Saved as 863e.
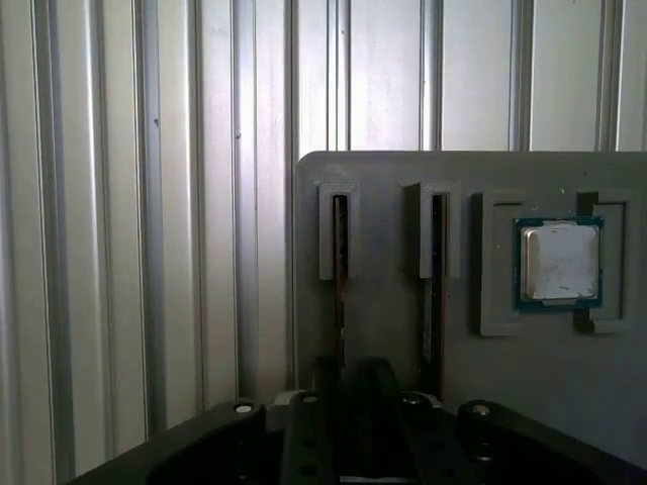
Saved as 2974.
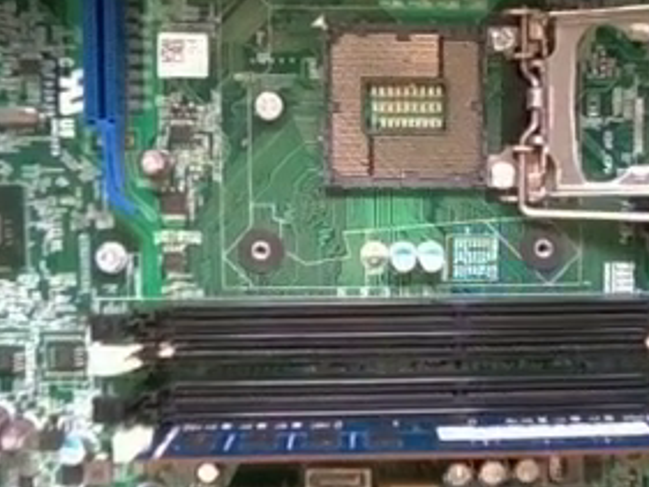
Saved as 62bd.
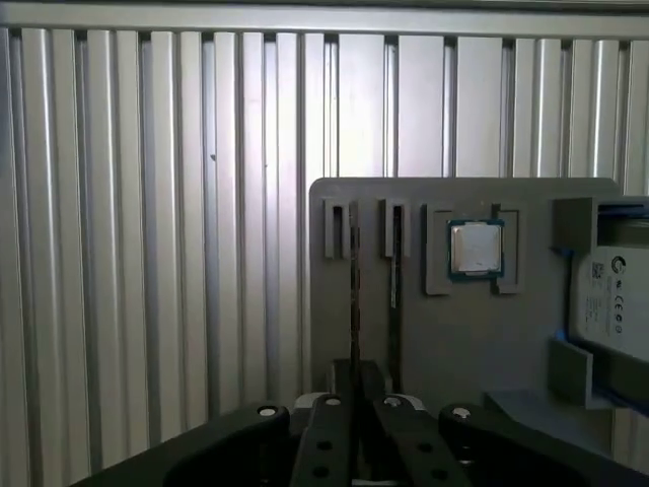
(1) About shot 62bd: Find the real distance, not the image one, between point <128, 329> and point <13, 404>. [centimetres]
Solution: 9.1 cm
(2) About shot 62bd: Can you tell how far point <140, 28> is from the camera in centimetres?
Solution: 25.0 cm
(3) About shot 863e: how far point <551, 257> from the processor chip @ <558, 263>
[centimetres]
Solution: 0.4 cm
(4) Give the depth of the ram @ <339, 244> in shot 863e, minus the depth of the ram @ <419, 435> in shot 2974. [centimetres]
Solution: -8.3 cm
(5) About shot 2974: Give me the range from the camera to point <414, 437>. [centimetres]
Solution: 22.9 cm
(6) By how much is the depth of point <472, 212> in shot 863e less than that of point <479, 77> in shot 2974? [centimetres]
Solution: 7.6 cm
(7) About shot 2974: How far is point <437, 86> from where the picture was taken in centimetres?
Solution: 23.9 cm
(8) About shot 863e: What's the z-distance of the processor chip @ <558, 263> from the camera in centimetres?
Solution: 15.6 cm
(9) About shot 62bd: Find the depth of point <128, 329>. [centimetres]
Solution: 26.1 cm
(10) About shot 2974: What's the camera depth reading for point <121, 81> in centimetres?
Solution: 23.9 cm
